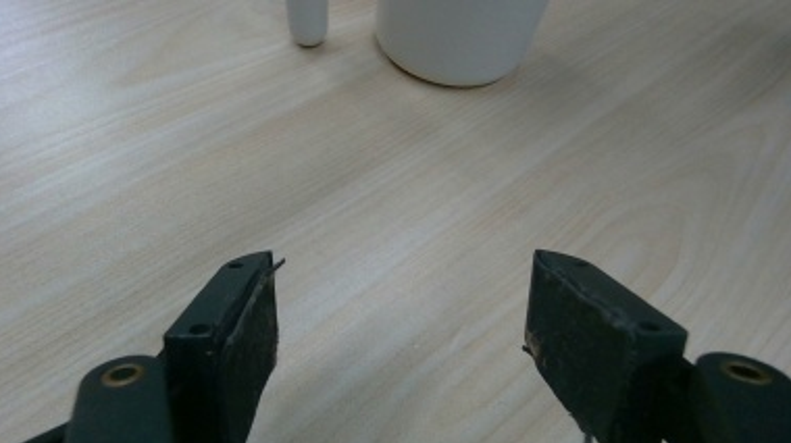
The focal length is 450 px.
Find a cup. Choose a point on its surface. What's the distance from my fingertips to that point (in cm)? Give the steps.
Where the fingertips would meet: at (407, 279), depth: about 11.4 cm
Cup: at (461, 38), depth: about 17.8 cm
Forward = object depth - fingertip depth = 17.8 - 11.4 = 6.4 cm
Right of the fingertips: about 2.7 cm
Down from the fingertips: about -9.1 cm
Distance = sqrt(forward^2 + right^2 + down^2) = sqrt(6.4^2 + 2.7^2 + (-9.1)^2) = 11.4 cm
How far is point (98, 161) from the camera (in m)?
0.16
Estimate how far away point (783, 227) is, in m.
0.17
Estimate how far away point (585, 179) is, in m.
0.18
